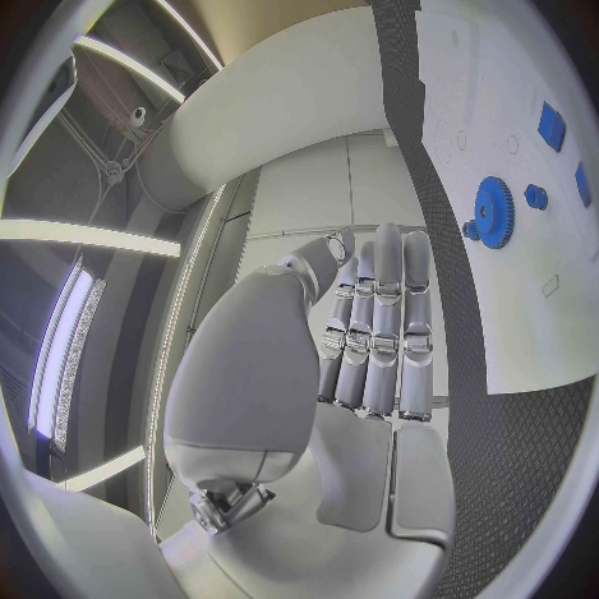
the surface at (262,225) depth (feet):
4.2
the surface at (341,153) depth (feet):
4.2
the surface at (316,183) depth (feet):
4.1
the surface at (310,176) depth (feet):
4.2
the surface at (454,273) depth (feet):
0.7
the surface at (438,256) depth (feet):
0.9
